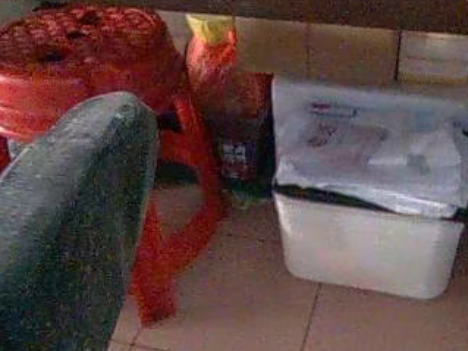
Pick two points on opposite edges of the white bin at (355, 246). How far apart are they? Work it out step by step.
Real size ~ 28.7 cm
Opposite edges: (282, 235), (453, 262)
Size in the image = sqrt((453 - 282)**2 + (262 - 235)**2) = 173 px
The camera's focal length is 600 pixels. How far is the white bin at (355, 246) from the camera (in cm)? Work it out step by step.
Depth = focal length * real size / size in the image = 600 * 28.7 / 173 = 99.5 cm
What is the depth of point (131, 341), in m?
0.987
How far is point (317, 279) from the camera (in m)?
1.072
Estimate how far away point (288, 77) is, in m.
1.116
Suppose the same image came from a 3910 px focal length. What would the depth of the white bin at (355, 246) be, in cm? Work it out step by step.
Depth = focal length * real size / size in the image = 3910 * 28.7 / 173 = 648.7 cm
